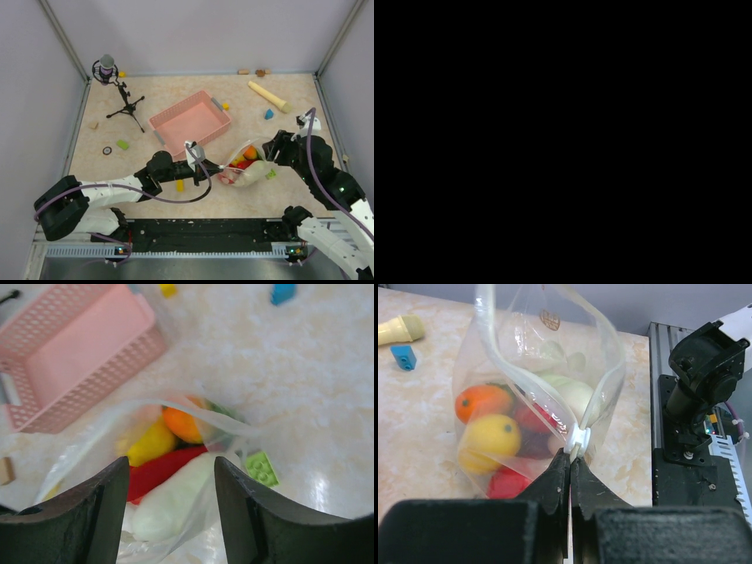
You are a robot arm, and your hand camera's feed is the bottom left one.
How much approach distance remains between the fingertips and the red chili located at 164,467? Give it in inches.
2.7
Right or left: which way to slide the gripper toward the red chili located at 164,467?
left
